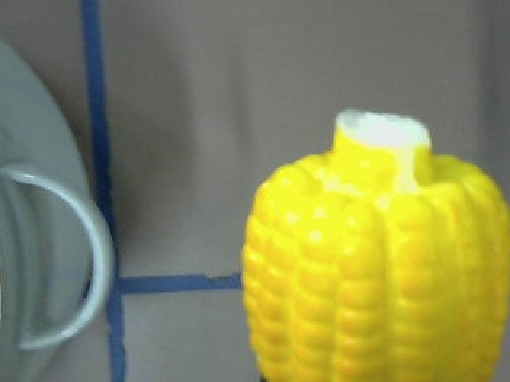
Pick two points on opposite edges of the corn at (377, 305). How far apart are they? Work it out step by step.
Actual span ~ 4.7 cm
Opposite edges: (246, 305), (506, 305)
Span in the image = 506 - 246 = 260 px
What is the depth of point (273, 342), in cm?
12.1
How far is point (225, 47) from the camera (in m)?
0.375
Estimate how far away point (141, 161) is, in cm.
38.1
